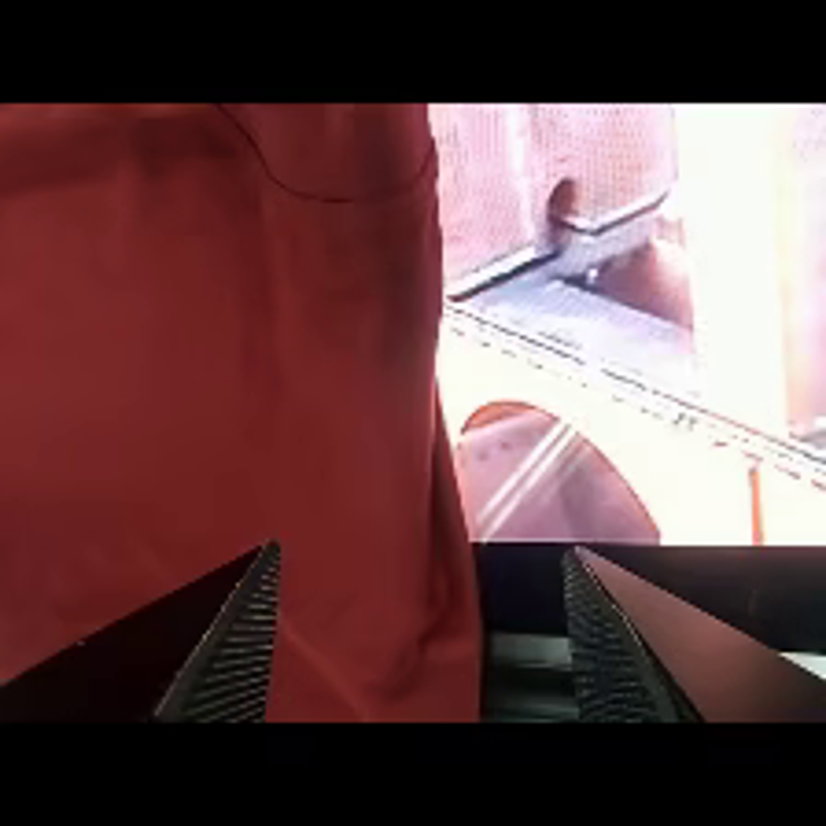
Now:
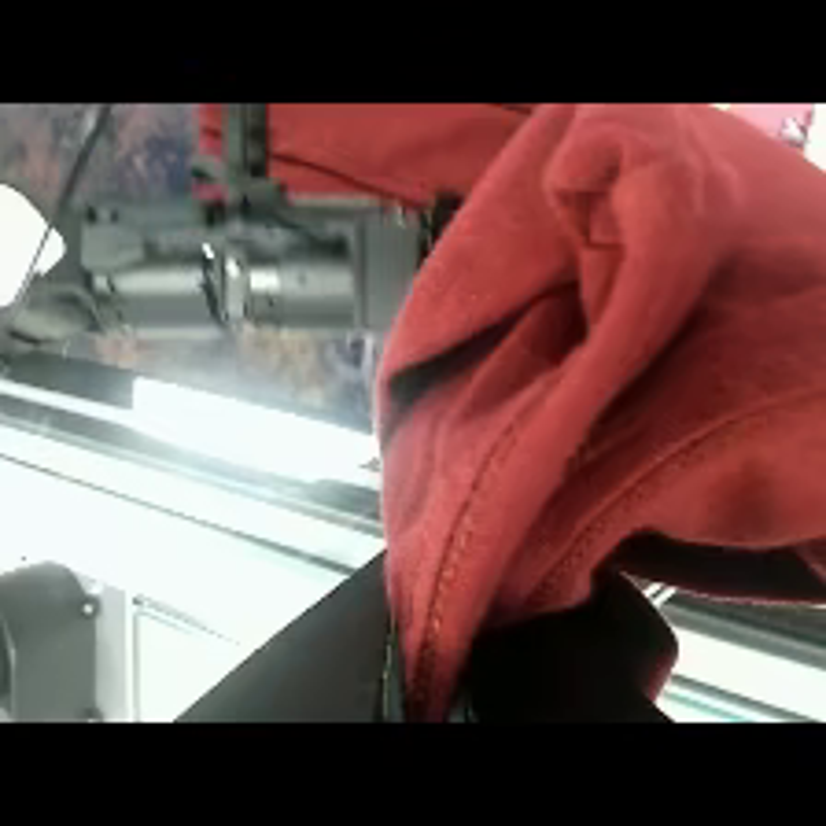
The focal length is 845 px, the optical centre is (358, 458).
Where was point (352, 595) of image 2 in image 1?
on the gripper
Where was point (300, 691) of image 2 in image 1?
on the gripper
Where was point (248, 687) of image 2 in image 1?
on the gripper
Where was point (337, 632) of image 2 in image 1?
on the gripper
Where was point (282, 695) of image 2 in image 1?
on the gripper
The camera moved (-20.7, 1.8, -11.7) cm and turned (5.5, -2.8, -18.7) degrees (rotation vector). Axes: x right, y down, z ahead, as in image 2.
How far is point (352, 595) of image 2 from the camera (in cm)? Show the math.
Match in image 1: it moves with the camera, so can't triangulate
Estimated depth: about 14.6 cm
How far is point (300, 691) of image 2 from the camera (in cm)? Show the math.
Match in image 1: it moves with the camera, so can't triangulate
Estimated depth: about 11.0 cm
